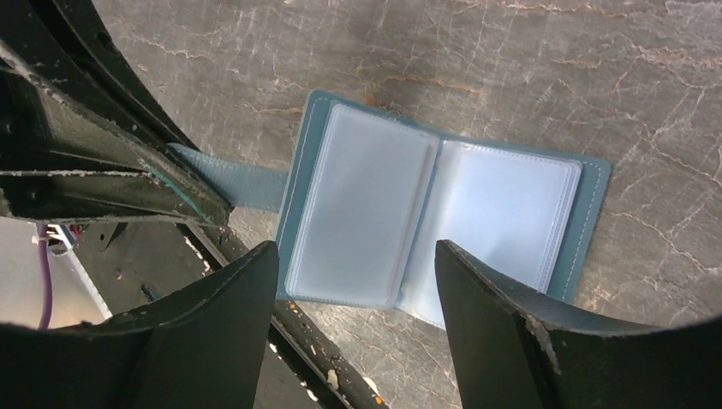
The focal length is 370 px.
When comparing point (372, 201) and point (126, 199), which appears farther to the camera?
point (372, 201)

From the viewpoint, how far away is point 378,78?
22.9cm

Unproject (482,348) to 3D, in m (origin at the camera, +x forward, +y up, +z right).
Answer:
(0.092, -0.036, 0.031)

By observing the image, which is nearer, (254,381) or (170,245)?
(254,381)

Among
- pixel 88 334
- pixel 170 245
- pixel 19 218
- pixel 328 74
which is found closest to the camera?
pixel 88 334

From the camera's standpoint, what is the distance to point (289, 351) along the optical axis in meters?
0.257

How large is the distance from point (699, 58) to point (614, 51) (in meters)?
0.031

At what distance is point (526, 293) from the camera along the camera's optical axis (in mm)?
90

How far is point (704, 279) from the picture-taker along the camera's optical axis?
15.5 centimetres

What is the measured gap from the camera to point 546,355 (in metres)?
0.061

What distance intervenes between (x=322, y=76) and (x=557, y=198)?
6.44 inches

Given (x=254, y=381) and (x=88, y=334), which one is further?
(x=254, y=381)

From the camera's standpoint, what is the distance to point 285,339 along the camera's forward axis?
0.265 metres

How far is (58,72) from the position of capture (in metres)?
0.120

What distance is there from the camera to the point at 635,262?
0.165 metres

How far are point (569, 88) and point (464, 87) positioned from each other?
5.2 centimetres

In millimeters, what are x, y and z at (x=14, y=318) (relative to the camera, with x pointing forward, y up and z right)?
(421, -131, -399)

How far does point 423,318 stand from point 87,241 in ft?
1.106

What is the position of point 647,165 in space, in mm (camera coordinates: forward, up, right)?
(165, 18, 129)

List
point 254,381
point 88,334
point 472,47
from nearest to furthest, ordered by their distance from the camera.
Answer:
point 88,334
point 254,381
point 472,47

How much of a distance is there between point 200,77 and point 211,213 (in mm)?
191

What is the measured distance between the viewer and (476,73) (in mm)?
202

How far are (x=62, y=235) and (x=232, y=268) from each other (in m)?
0.386
